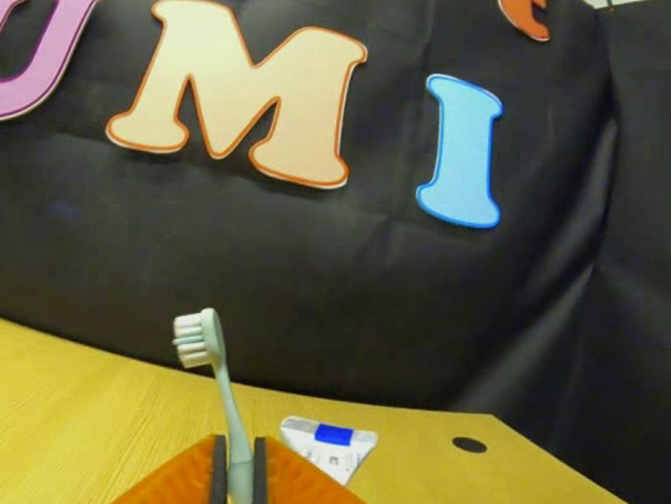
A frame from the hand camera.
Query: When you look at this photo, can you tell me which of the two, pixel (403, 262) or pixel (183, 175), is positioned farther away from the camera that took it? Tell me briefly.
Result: The farther one is pixel (403, 262).
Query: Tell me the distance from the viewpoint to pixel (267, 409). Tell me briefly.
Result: That's 49.0 cm.
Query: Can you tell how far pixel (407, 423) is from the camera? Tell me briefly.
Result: 52.8 cm, roughly.
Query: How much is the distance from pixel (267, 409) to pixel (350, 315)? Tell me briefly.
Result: roughly 20.0 cm
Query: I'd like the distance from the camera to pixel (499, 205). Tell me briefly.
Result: 67.3 cm from the camera.
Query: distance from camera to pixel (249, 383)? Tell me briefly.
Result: Close to 57.8 cm.
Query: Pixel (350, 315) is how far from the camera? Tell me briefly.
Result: Looks like 60.7 cm.
